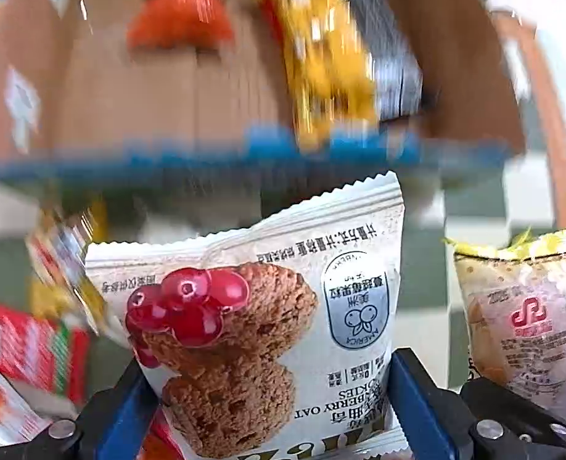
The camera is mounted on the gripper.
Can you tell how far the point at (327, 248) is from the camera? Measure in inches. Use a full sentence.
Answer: Along the camera's viewing axis, the point at (327, 248) is 3.5 in out.
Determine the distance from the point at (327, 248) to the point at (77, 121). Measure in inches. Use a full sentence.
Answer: The estimated distance from the point at (77, 121) to the point at (327, 248) is 10.2 in.
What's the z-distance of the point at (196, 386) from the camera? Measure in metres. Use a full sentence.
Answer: Seen from the camera, the point at (196, 386) lies at a depth of 0.089 m.
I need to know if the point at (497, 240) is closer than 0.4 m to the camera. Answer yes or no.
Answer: Yes
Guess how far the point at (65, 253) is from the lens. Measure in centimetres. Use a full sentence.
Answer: The camera sees the point at (65, 253) at a depth of 25.1 cm.
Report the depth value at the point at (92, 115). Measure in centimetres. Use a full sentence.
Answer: The point at (92, 115) sits 26.1 cm from the camera.
